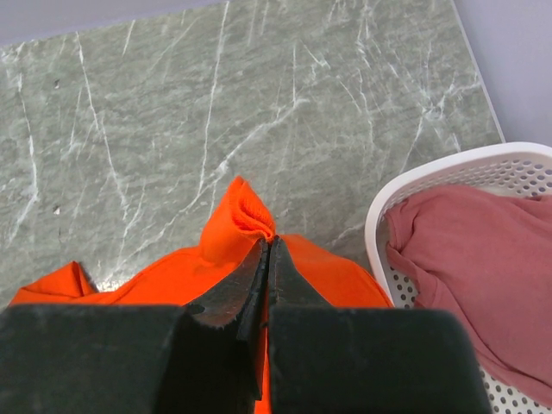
Let me know the depth of pixel [365, 35]. [metres] Answer: approximately 0.490 meters
Let me know the depth of pixel [423, 113]. [metres] Answer: approximately 0.456 meters
Let me know the depth of pixel [250, 236]. [metres] Answer: approximately 0.154 meters
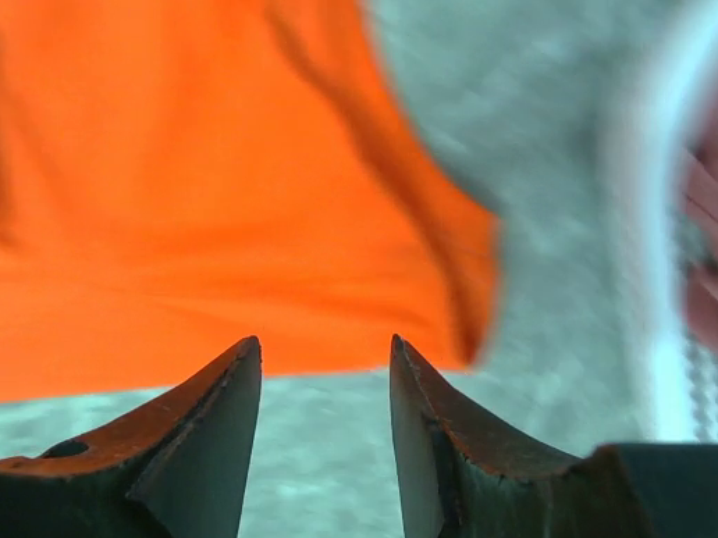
Let me know the depth of pixel [92, 427]. [metres] Answer: approximately 0.274 meters
Let me know the depth of pixel [377, 438]. [metres] Answer: approximately 0.277 meters
Let me know the depth of pixel [135, 85]. [metres] Answer: approximately 0.213 meters
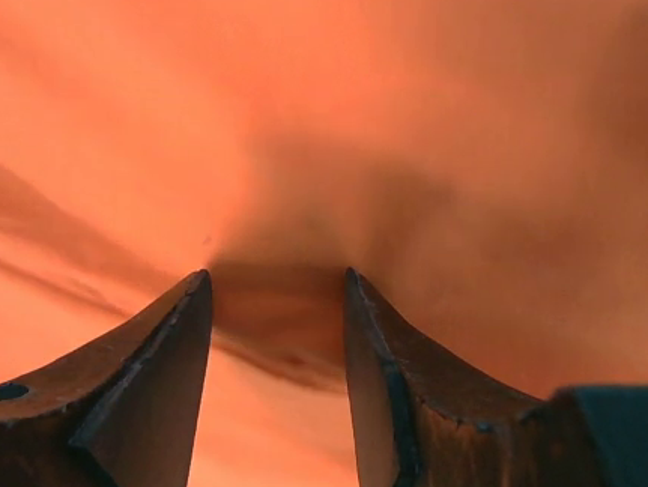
Let me know the depth of pixel [154, 349]. [metres] Answer: approximately 0.095 meters
Let me know the depth of pixel [346, 438]. [metres] Answer: approximately 0.183 meters
Let me know the depth of pixel [99, 484]. [metres] Answer: approximately 0.070 meters
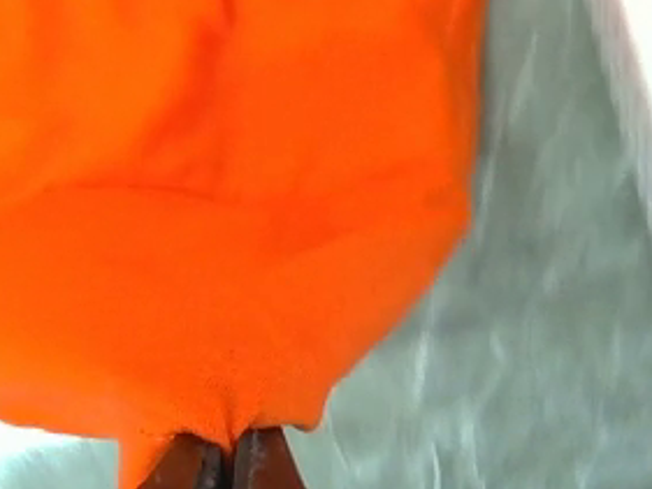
Let me know the depth of pixel [326, 244]. [metres] Answer: approximately 0.294 meters
Let me know the depth of pixel [265, 191]. [metres] Answer: approximately 0.298 meters
Let me know the depth of pixel [351, 365]. [metres] Answer: approximately 0.315 meters
